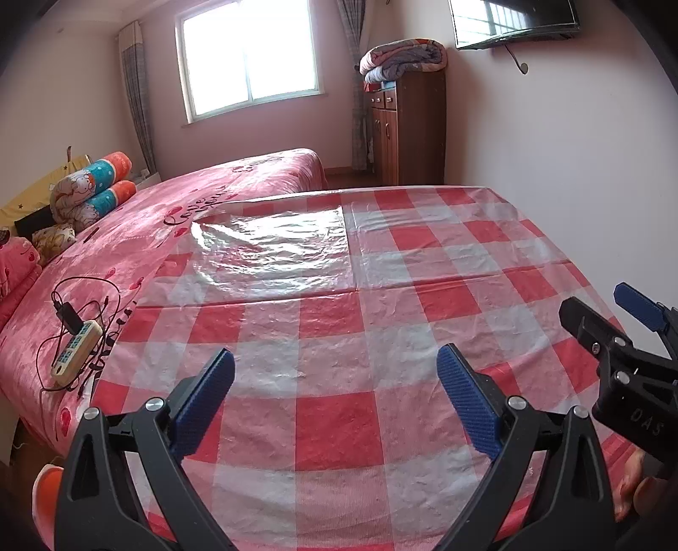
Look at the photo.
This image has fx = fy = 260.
Measured from the camera, the red-and-white checked plastic cloth near (339, 322) is 227 mm away.
Measured from the camera, the farther of the pink bed near (127, 254) and the wooden cabinet near (407, 127) is the wooden cabinet.
The distance of the wooden cabinet near (407, 127) from the pink bed near (127, 254) is about 1480 mm.
By my estimate, the spot at (370, 279) is 267 mm from the camera.
The scene depth at the spot at (466, 287) is 242 mm.
